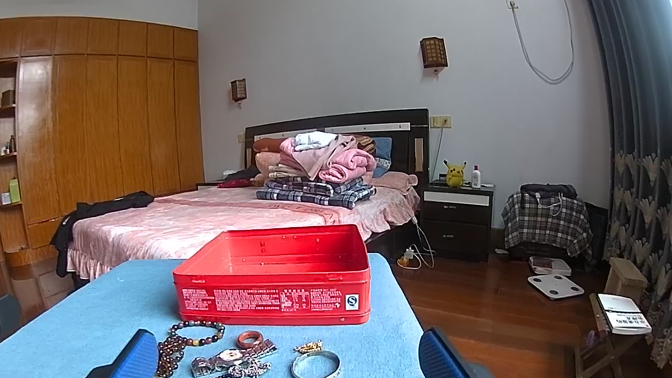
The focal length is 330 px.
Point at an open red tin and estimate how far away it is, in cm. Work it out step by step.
Location: (275, 277)
Edge pixels: (173, 276), (370, 274)
Apparent size = sqrt((370 - 173)^2 + (276 - 274)^2) = 197 px
Physical size: about 23.7 cm
Distance from the camera = focal length * physical size / apparent size = 330 * 23.7 / 197 = 39.7 cm
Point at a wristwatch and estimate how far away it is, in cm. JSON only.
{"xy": [230, 360], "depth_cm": 30.4}
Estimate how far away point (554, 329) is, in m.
1.009
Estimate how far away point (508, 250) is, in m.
1.897
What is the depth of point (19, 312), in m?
0.124
